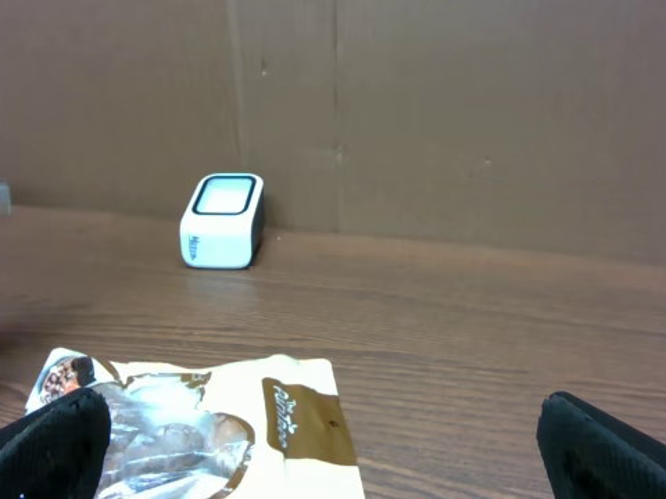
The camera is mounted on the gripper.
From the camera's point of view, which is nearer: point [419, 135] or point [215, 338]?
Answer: point [215, 338]
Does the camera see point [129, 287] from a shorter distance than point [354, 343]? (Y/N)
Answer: N
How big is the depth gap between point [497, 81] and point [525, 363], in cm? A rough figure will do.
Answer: about 14 centimeters
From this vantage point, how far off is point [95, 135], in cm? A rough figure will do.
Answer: about 71 centimeters
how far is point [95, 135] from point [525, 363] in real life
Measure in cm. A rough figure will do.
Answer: about 70 centimeters
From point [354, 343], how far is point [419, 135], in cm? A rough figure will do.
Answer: about 29 centimeters
